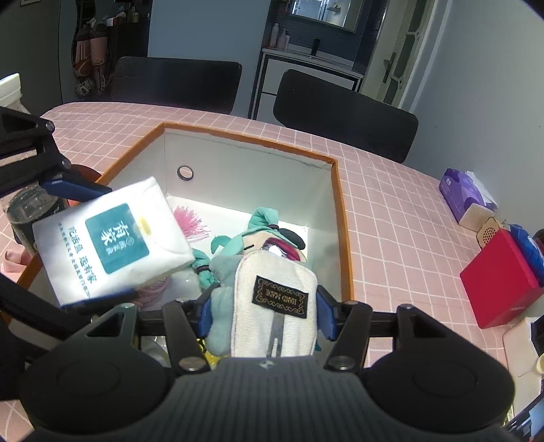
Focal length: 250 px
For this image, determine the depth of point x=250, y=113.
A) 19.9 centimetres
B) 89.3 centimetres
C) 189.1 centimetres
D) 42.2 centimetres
C)
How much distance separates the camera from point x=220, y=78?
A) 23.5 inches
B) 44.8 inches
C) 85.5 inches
A)
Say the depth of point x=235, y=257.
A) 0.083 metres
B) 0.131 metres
B)
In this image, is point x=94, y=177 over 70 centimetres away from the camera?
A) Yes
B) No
B)
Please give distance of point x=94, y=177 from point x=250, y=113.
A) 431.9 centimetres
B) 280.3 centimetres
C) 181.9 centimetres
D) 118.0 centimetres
C)
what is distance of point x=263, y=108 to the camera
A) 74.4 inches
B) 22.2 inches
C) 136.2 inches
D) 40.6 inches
A)
